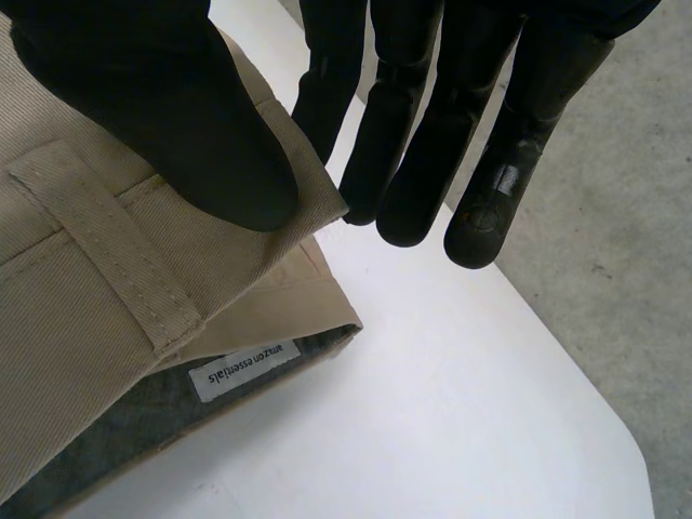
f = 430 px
Can you tell how far the white label at pixel x=243, y=369 is from the camera, in centimeters? Roughly is fine. Reply in plain English.
From the viewpoint of this photo, the white label at pixel x=243, y=369 is 23 cm away.
camera to pixel x=603, y=222 distance pls
In centimeters, please. Roughly is fine. Reply in plain English.
The picture puts pixel x=603, y=222 at a depth of 56 cm.
nearer the camera? the grey floor at pixel x=606, y=216 or pixel x=297, y=364
Reply in plain English.
Between the grey floor at pixel x=606, y=216 and pixel x=297, y=364, the one more in the foreground is pixel x=297, y=364.
I need to know which is nearer the camera, pixel x=655, y=85 or pixel x=362, y=278. Reply in plain English.
The nearer to the camera, of pixel x=655, y=85 and pixel x=362, y=278, is pixel x=362, y=278.
What is the direct line distance between the grey floor at pixel x=606, y=216 and pixel x=422, y=452, in centimeters? Roughly is fine. Reply in plain English.
The vector from the grey floor at pixel x=606, y=216 to pixel x=422, y=452 has a length of 45 cm.
distance from camera to pixel x=370, y=349, in centimeters? Roughly is fine. Reply in plain English.
In this image, the depth of pixel x=370, y=349 is roughly 31 cm.
Report the depth value at pixel x=498, y=350. In centimeters, please. Roughly is fine. Reply in plain English.
The estimated depth of pixel x=498, y=350 from the camera is 46 cm.
How far does pixel x=422, y=452 lie from the point of view of this shot, in centimeters? Roughly is fine. Reply in plain English.
Seen from the camera, pixel x=422, y=452 lies at a depth of 28 cm.
